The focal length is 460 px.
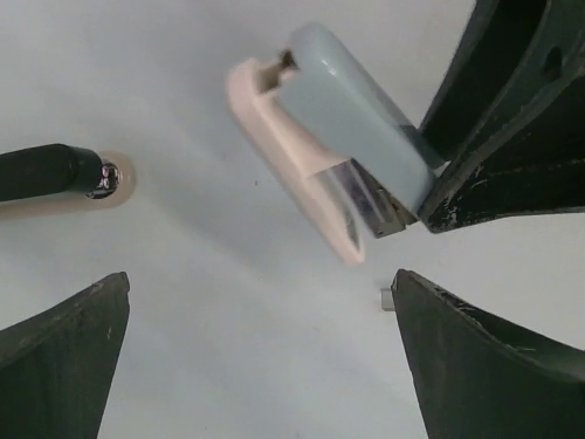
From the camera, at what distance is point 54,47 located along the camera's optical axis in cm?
29.4

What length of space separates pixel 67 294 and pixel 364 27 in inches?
10.18

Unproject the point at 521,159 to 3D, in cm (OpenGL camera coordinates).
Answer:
(7.1, 1.9, -14.5)

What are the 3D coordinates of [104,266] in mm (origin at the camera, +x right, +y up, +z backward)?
(-123, -31, -292)

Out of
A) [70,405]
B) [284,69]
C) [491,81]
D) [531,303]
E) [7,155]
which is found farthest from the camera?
[531,303]

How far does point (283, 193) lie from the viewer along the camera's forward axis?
0.947ft

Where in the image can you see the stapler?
(296, 146)

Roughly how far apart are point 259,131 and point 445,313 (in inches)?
3.09

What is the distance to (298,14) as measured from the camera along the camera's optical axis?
0.946 ft

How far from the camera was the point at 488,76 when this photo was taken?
164 millimetres

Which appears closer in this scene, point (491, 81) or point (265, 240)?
point (491, 81)

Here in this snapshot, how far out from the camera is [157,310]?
0.291 meters

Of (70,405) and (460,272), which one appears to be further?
(460,272)

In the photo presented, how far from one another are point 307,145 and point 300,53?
33mm

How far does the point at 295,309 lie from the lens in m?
0.288

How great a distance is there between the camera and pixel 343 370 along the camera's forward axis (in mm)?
288

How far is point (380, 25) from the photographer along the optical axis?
0.941 ft

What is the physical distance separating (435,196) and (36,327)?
5.25 inches
